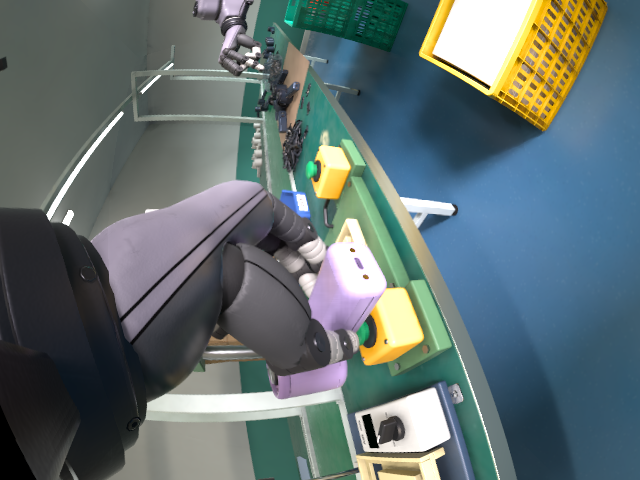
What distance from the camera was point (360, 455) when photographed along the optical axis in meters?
0.319

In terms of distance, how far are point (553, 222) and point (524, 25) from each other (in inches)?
24.55

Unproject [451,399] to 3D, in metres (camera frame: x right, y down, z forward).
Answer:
(0.140, 0.169, 0.228)

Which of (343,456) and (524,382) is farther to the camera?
(524,382)

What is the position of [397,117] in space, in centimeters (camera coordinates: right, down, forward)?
(49.7, -78.6, 156.1)

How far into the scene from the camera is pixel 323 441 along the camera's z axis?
2.024ft

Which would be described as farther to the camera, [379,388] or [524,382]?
[524,382]

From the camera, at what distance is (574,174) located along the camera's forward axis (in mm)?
576

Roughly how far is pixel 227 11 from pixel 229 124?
4837 mm

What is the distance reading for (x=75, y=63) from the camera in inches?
56.78

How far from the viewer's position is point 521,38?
1.336ft

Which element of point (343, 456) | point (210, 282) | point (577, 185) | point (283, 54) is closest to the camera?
point (210, 282)

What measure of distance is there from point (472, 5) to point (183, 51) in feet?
15.298

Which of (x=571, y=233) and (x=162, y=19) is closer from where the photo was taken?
(x=571, y=233)

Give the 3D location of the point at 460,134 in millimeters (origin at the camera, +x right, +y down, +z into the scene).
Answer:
(657, -493, 1077)

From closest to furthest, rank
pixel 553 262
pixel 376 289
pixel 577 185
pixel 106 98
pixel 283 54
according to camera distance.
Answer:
1. pixel 376 289
2. pixel 577 185
3. pixel 553 262
4. pixel 283 54
5. pixel 106 98

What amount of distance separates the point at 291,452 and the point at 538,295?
2.060 meters

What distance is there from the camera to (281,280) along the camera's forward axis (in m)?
0.083

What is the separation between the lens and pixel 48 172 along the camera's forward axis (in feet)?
4.859

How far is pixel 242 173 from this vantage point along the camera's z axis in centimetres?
380.5

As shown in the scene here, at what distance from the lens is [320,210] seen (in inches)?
25.77

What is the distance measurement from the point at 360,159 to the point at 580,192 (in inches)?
30.22

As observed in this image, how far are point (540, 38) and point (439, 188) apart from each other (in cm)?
87.8
